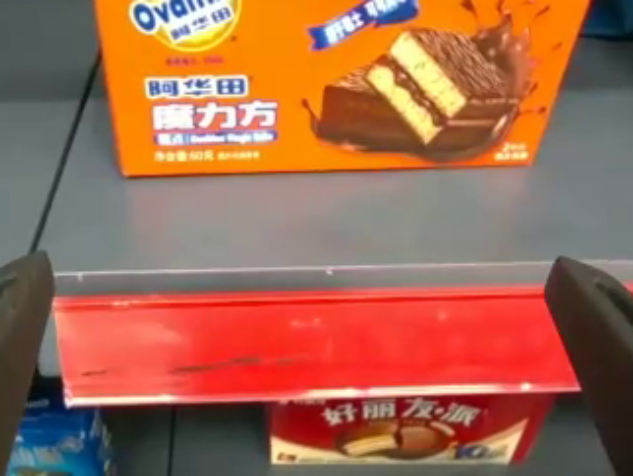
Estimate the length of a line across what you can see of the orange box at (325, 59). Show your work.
Physical span ≈ 16.5 cm
Edge pixels: (105, 59), (567, 59)
Span in the image = 567 - 105 = 462 px
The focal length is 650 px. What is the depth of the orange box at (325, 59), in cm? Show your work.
Depth = focal length × physical span / span in the image = 650 × 16.5 / 462 = 23.2 cm
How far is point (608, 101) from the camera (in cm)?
30.3
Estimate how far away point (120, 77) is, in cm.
22.9
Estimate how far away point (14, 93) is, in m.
0.316
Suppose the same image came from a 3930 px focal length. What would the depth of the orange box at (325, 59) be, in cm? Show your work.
Depth = focal length × physical span / span in the image = 3930 × 16.5 / 462 = 140.4 cm
